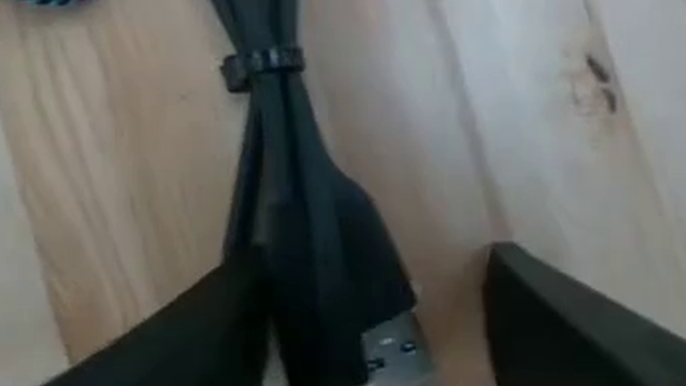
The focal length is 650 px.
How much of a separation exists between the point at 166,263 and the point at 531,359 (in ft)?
0.172

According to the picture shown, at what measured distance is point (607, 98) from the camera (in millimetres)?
101

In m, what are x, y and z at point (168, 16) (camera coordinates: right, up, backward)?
(-0.026, 0.026, -0.091)

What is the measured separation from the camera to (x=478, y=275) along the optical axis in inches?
3.98

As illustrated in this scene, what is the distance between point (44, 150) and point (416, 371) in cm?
6.4

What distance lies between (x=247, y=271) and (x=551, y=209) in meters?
0.048

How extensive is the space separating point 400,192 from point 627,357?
40 mm

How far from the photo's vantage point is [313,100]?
9.4 cm

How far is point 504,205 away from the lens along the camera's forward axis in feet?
0.330

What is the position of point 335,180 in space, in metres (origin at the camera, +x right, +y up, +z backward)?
(-0.001, 0.002, -0.089)

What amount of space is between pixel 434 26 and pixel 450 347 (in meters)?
0.049

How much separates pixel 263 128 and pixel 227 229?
0.017 metres

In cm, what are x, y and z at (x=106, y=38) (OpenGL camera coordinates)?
(-3.5, 2.3, -9.1)

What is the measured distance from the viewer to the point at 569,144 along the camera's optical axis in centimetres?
10.1

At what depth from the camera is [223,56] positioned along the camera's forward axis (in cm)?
9.2

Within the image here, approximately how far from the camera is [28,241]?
0.091 meters

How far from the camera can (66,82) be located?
90 mm

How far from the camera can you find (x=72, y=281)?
9.2cm
